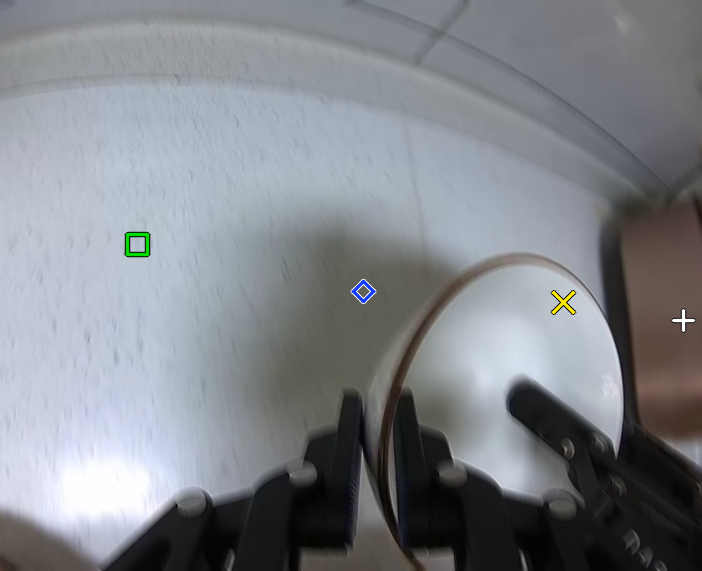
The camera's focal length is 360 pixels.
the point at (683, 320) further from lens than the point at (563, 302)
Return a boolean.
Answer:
true
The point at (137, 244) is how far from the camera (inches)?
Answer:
7.6 in
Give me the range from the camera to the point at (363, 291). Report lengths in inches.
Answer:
9.6 in
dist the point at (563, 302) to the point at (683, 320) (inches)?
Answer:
10.4 in
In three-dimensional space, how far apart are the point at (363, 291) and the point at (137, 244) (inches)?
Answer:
6.0 in
